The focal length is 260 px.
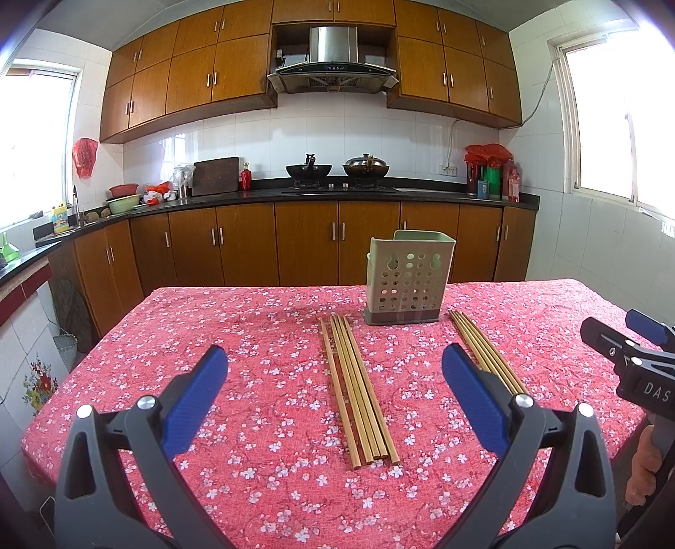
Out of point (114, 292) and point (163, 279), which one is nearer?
point (114, 292)

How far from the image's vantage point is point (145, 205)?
1696 millimetres

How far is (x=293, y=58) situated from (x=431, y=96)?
1.166 m

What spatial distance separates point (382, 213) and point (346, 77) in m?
1.015

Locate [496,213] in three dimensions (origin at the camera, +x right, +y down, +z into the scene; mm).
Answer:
(1128, -442, 1539)

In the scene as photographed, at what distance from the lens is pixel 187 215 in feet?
4.752

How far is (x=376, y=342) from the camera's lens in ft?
1.199

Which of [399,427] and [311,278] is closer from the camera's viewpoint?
[399,427]

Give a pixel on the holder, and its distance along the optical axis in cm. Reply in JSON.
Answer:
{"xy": [409, 276], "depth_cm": 38.5}

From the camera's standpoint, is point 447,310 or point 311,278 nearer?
point 447,310

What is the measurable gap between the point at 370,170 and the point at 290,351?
150.8 centimetres

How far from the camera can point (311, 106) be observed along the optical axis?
5.751 ft

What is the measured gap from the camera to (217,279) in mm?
1619

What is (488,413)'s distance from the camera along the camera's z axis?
68mm

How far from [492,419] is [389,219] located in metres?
1.551

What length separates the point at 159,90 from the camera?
125.6cm

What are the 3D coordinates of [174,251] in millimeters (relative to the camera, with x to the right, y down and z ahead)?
(-1116, -164, 1529)

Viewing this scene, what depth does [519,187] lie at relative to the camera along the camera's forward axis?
1546 mm
